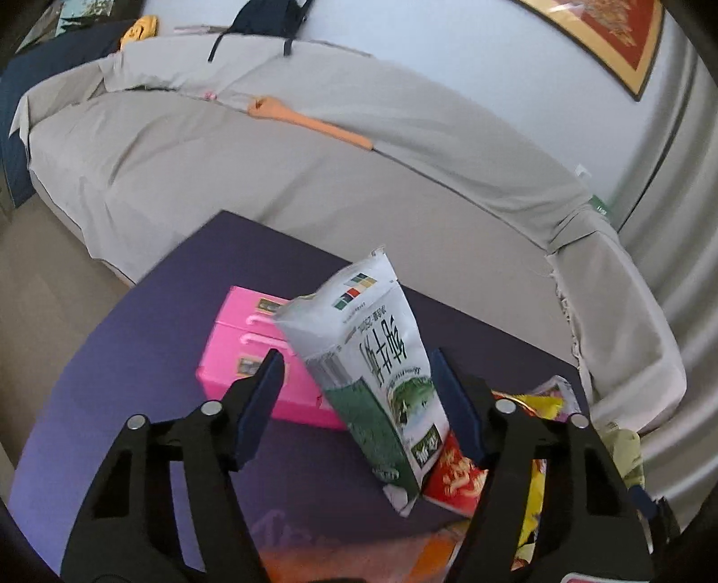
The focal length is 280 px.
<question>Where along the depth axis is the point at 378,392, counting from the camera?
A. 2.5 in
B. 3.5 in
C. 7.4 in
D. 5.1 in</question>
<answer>D. 5.1 in</answer>
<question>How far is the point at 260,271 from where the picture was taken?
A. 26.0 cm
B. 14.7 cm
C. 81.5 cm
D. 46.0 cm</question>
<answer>A. 26.0 cm</answer>
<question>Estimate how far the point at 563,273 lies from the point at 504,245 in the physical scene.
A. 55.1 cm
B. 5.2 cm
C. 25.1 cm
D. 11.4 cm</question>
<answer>C. 25.1 cm</answer>
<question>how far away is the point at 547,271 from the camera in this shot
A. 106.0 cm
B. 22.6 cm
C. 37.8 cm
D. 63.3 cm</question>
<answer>D. 63.3 cm</answer>
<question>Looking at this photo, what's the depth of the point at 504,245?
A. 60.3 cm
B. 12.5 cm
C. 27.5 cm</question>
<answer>A. 60.3 cm</answer>
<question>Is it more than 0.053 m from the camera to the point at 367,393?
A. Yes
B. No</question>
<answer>A. Yes</answer>
